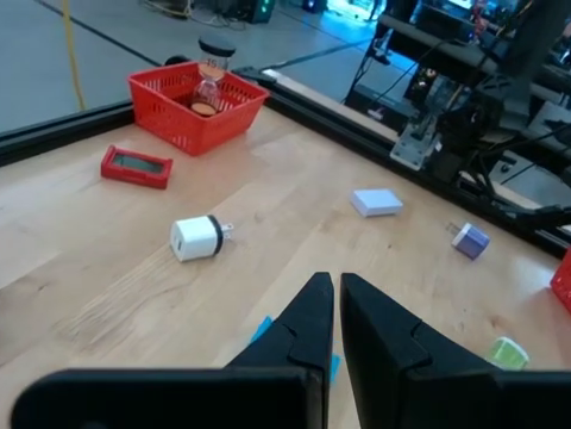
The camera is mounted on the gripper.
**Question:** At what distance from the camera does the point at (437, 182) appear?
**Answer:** 56.9 centimeters.

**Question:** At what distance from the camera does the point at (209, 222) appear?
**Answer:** 32.2 centimeters.

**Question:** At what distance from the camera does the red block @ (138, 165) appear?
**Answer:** 38.5 centimeters.

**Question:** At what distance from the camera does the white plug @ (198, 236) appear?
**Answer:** 31.0 centimeters.

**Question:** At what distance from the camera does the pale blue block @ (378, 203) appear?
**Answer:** 46.9 centimeters.

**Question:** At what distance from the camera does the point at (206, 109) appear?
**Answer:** 51.6 centimeters.

